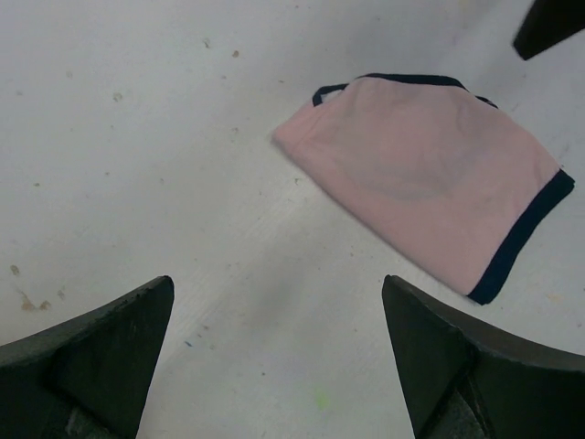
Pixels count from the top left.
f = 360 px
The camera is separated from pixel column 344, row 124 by 30.8cm.
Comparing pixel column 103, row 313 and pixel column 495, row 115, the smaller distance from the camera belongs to pixel column 103, row 313.
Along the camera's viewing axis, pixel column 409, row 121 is 31.1cm out.
